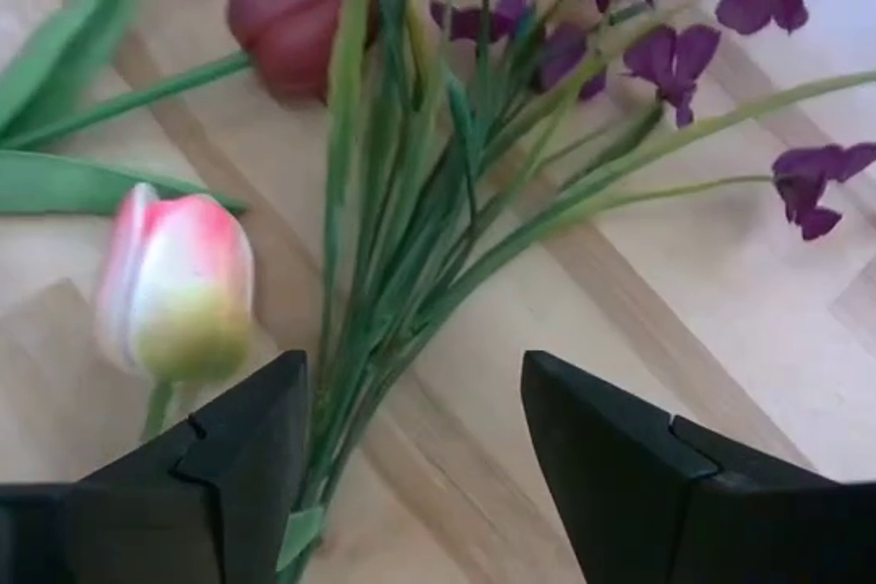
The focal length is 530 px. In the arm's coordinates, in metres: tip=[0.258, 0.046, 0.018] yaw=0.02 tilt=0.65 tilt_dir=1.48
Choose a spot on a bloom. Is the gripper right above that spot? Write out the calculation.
Bloom: pixel (174, 294)
Spot straight below the gripper: (406, 394)
Gap right in the image ≈ -0.055 m
Gap up in the image ≈ 0.018 m
Image right, in the arm's axes = (cos(yaw), sin(yaw)) = (cos(0.02), sin(0.02)) = (1.000, 0.020)
Image up, in the arm's axes = (-sin(yaw), cos(yaw)) = (-0.020, 1.000)
Move = gap right · image right + gap up · image up = -0.055 · (1.000, 0.020) + 0.018 · (-0.020, 1.000) = (-0.055, 0.017) m
New position = tip + move = (0.258, 0.046) + (-0.055, 0.017) = (0.203, 0.063) m
Length of the move = √((-0.055)² + 0.017²) = 0.058 m
Lined up (within 0.02 m)? 0.058 ≥ 0.02, so no
